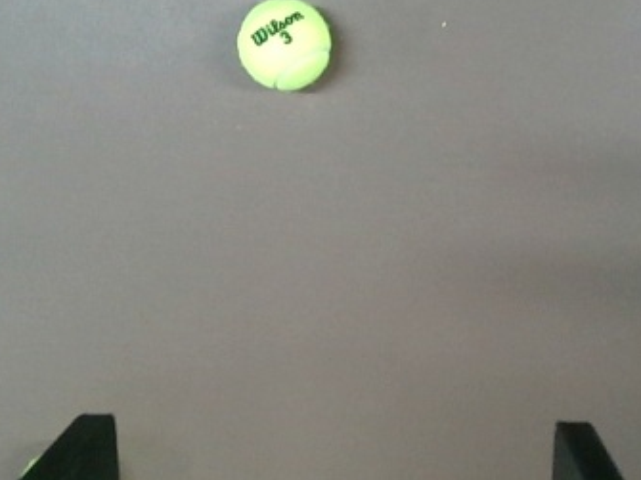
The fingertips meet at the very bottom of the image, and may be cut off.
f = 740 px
Q1. In the gripper's frame of reference, is the ball at x=286, y=35 up or down from the jaws' axis, and how much? Answer in a sentence.
A1. The TCP, moving up or down in the tool frame to center on the ball at x=286, y=35, needs to go 0.13 m up.

Q2. lateral offset of the ball at x=286, y=35 from the gripper fingers? Answer in a sentence.
A2. The sideways correction needed to align the end effector with the ball at x=286, y=35 is 0.06 m to the left.

Q3. Would a 0.22 m advance of the TCP along its approach vector fall short of the ball at x=286, y=35? Answer yes or no.
A3. Yes

